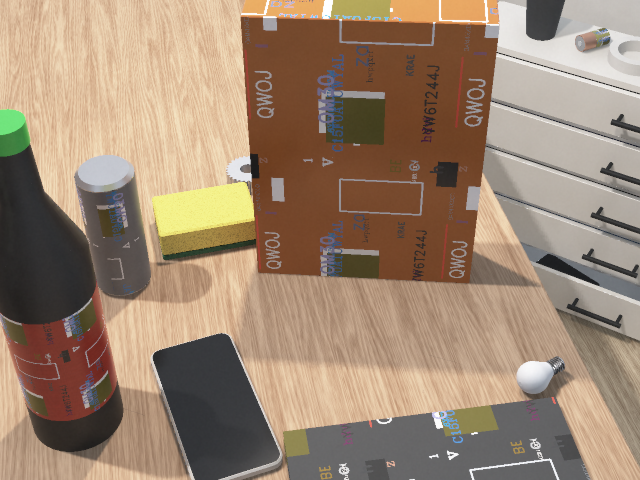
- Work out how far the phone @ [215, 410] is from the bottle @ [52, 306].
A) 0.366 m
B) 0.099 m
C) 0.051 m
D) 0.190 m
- D
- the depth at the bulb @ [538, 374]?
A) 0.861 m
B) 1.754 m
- A
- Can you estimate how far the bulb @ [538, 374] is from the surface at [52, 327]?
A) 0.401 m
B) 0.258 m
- A
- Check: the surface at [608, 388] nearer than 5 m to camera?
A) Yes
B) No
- A
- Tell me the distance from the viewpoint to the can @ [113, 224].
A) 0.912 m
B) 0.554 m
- A
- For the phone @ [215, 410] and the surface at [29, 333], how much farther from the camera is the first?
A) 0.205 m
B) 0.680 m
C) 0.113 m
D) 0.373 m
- C
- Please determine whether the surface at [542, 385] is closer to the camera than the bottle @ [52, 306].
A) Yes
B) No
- B
